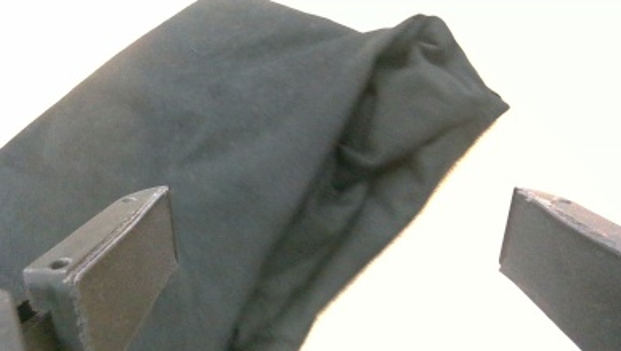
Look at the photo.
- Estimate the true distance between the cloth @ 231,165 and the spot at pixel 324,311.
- A straight line from the cloth @ 231,165 to the spot at pixel 324,311 would be 89mm long.
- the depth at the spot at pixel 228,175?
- In camera coordinates, the spot at pixel 228,175 has a depth of 185mm.
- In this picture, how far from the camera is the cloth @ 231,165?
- The depth of the cloth @ 231,165 is 188mm.
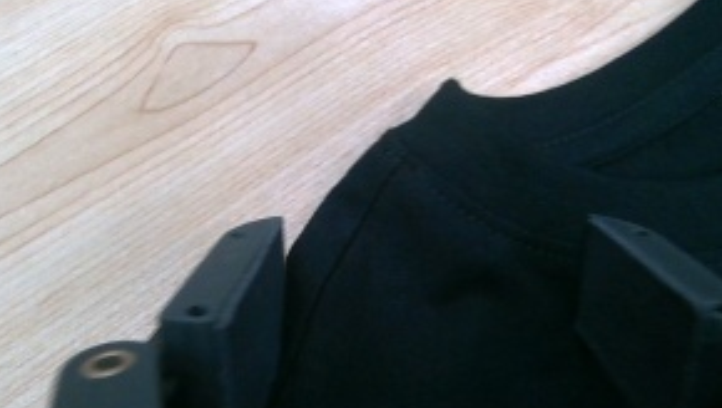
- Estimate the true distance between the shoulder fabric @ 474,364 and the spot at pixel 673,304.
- A straight line from the shoulder fabric @ 474,364 to the spot at pixel 673,304 would be 32mm long.
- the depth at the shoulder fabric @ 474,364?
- In camera coordinates, the shoulder fabric @ 474,364 has a depth of 86mm.
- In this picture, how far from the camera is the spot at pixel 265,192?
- The depth of the spot at pixel 265,192 is 119mm.
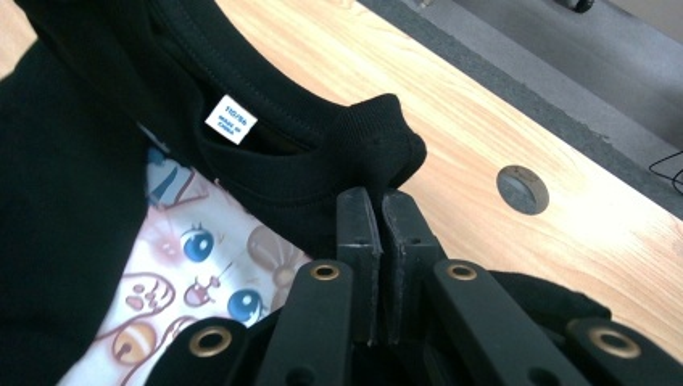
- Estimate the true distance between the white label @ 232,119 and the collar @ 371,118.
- A straight line from the white label @ 232,119 to the collar @ 371,118 would be 52mm long.
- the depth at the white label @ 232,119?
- In camera coordinates, the white label @ 232,119 has a depth of 122mm.
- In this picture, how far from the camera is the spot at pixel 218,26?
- The depth of the spot at pixel 218,26 is 121mm.
